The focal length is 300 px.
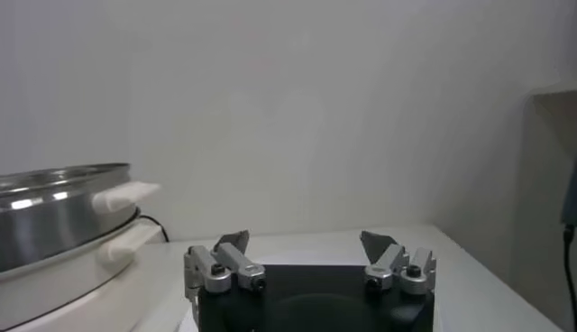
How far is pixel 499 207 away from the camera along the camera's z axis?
2.241 feet

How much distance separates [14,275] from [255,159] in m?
0.462

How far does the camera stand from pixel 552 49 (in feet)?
2.027

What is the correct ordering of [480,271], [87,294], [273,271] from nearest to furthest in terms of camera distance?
1. [273,271]
2. [87,294]
3. [480,271]

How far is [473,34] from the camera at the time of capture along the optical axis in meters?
0.619

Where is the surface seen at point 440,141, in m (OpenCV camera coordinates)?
(0.335, -0.059, 0.662)

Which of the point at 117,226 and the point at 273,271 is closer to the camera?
the point at 273,271

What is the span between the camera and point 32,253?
0.291m

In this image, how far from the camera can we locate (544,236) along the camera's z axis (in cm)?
68.9

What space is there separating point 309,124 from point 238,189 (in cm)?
22.7

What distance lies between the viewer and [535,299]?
718mm

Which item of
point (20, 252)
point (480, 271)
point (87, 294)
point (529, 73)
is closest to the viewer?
point (20, 252)

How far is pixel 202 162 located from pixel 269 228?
0.223 meters

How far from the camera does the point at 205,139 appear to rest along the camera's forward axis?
0.689 meters

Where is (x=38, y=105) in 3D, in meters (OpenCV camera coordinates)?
(-0.609, -0.149, 0.702)

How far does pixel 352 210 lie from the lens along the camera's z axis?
698 mm

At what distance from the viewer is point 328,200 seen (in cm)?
69.6

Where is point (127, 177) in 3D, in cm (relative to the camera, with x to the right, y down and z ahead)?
(-23.9, 1.4, 42.7)

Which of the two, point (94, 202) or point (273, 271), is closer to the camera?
point (273, 271)

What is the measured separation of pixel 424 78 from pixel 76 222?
665mm

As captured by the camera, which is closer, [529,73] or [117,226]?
[117,226]

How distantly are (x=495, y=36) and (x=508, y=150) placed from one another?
0.248 m

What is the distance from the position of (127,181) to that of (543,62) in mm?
834
